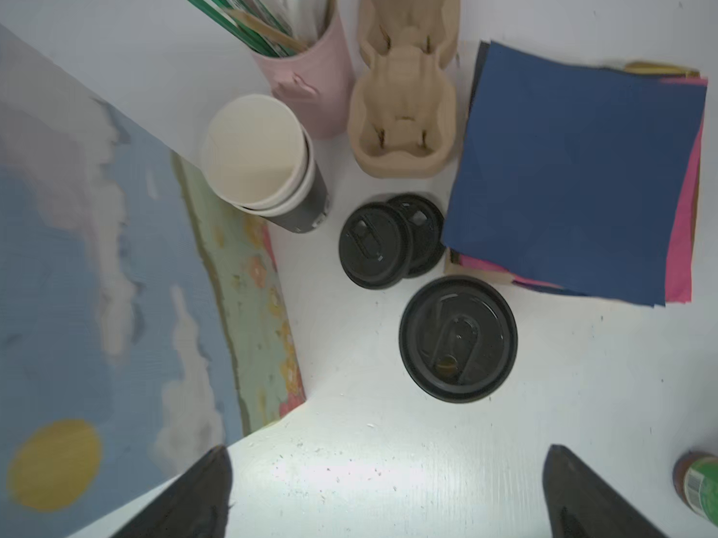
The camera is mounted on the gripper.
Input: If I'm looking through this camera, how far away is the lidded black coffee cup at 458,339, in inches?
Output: 9.0
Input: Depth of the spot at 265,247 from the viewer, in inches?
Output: 14.8
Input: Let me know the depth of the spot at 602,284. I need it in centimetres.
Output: 27.9
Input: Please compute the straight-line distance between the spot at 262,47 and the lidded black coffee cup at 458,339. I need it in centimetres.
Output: 28.8
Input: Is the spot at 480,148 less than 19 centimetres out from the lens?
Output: No.
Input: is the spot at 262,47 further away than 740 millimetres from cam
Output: No.
